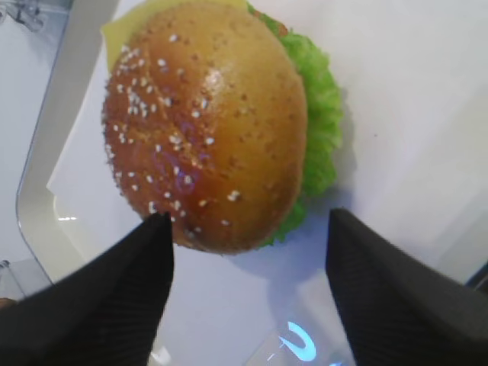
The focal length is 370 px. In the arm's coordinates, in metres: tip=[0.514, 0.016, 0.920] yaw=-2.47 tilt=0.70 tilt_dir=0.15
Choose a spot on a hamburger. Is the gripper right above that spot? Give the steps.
Hamburger: pixel (207, 123)
Going straight down, the gripper lands at: (256, 248)
Gap right in the picture ≈ -0.007 m
Gap up in the picture ≈ 0.041 m
Picture right, in the arm's axes = (cos(yaw), sin(yaw)) = (cos(-2.47), sin(-2.47)) = (-0.783, -0.622)
Picture up, in the arm's axes = (-sin(yaw), cos(yaw)) = (0.622, -0.783)
Move = gap right × picture right + gap up × picture up = -0.007 × (-0.783, -0.622) + 0.041 × (0.622, -0.783) = (0.031, -0.028) m
Target = tip + move = (0.514, 0.016) + (0.031, -0.028) = (0.545, -0.012) m
Length of the move = √(0.031² + (-0.028)²) = 0.042 m
Lined up (within 0.02 m)? 0.042 ≥ 0.02, so no
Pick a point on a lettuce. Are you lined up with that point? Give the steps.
Lettuce: pixel (320, 114)
Going straight down, the gripper lands at: (256, 248)
Gap right in the picture ≈ 0.005 m
Gap up in the picture ≈ 0.047 m
Picture right, in the arm's axes = (cos(yaw), sin(yaw)) = (cos(-2.47), sin(-2.47)) = (-0.783, -0.622)
Picture up, in the arm's axes = (-sin(yaw), cos(yaw)) = (0.622, -0.783)
Move = gap right × picture right + gap up × picture up = 0.005 × (-0.783, -0.622) + 0.047 × (0.622, -0.783) = (0.025, -0.040) m
Target = tip + move = (0.514, 0.016) + (0.025, -0.040) = (0.539, -0.024) m
Length of the move = √(0.025² + (-0.040)²) = 0.047 m
Lined up (within 0.02 m)? 0.047 ≥ 0.02, so no
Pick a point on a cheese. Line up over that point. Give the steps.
Cheese: pixel (118, 34)
Going straight down, the gripper lands at: (256, 248)
Gap right in the picture ≈ -0.076 m
Gap up in the picture ≈ 0.085 m
Picture right, in the arm's axes = (cos(yaw), sin(yaw)) = (cos(-2.47), sin(-2.47)) = (-0.783, -0.622)
Picture up, in the arm's axes = (-sin(yaw), cos(yaw)) = (0.622, -0.783)
Move = gap right × picture right + gap up × picture up = -0.076 × (-0.783, -0.622) + 0.085 × (0.622, -0.783) = (0.112, -0.019) m
Target = tip + move = (0.514, 0.016) + (0.112, -0.019) = (0.626, -0.003) m
Length of the move = √(0.112² + (-0.019)²) = 0.114 m
Lined up before moving (within 0.02 m)? 0.114 ≥ 0.02, so no
